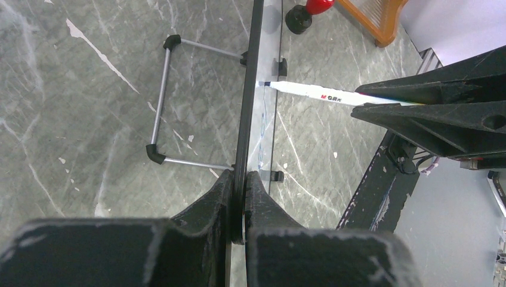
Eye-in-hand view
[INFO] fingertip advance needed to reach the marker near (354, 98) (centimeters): 6
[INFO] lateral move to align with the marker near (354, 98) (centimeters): right 8
